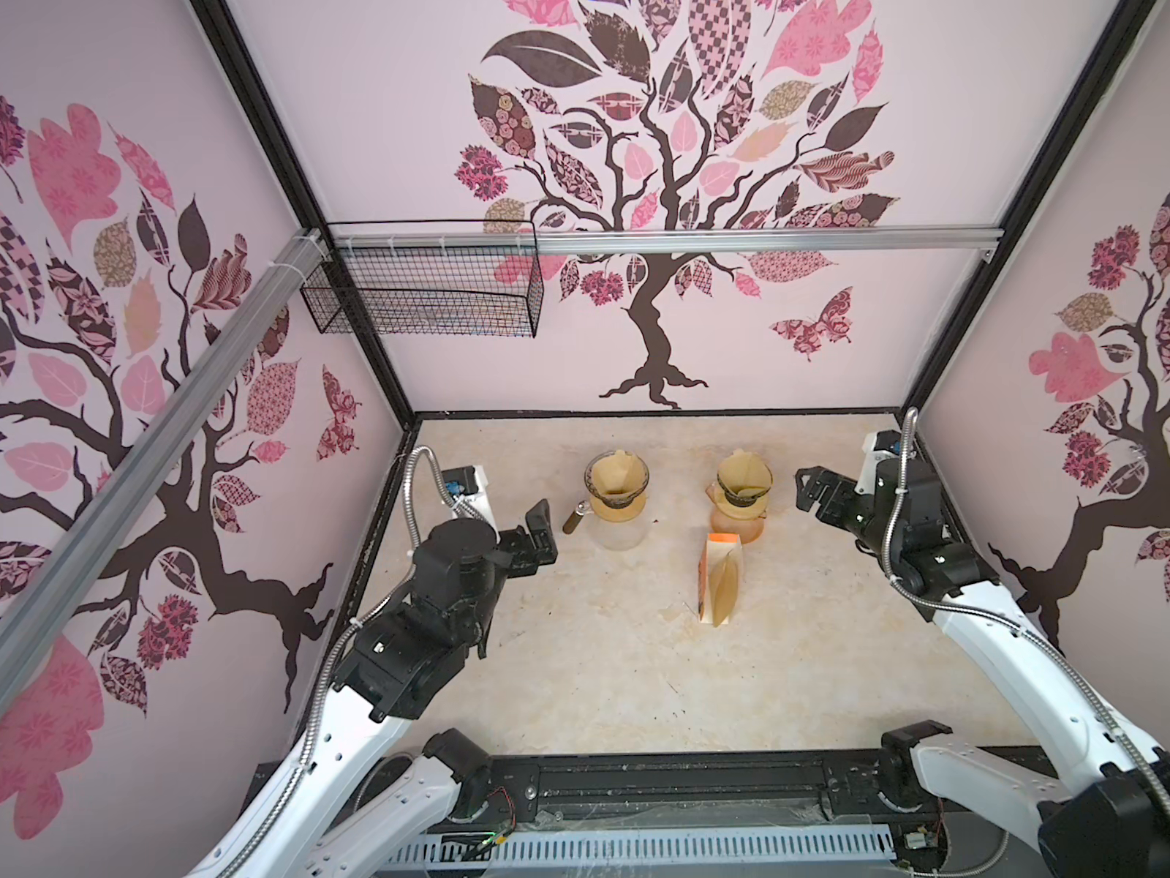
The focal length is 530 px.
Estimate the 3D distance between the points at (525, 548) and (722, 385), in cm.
77.1
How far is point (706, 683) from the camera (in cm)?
85.6
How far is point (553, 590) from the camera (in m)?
0.955
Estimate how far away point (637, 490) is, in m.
0.885
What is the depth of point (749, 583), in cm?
97.1
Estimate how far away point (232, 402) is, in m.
0.734
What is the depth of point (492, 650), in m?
0.888
